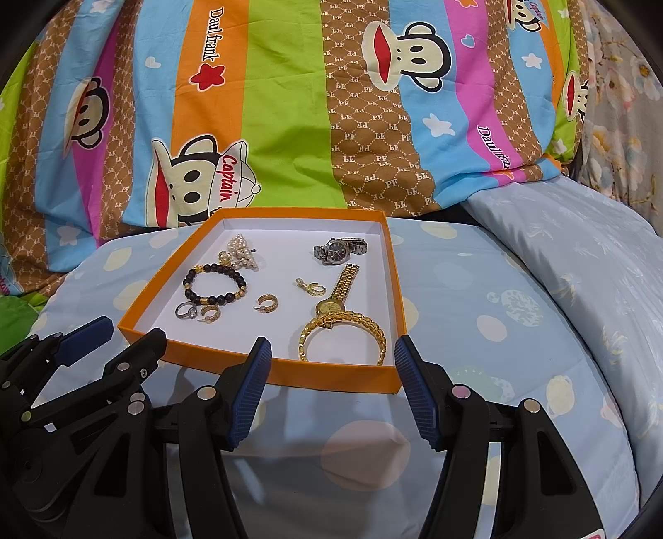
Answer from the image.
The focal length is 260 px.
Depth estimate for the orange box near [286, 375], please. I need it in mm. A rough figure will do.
141

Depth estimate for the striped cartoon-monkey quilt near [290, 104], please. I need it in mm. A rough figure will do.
354

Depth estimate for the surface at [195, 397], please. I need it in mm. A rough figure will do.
68

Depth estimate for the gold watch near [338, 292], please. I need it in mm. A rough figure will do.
218

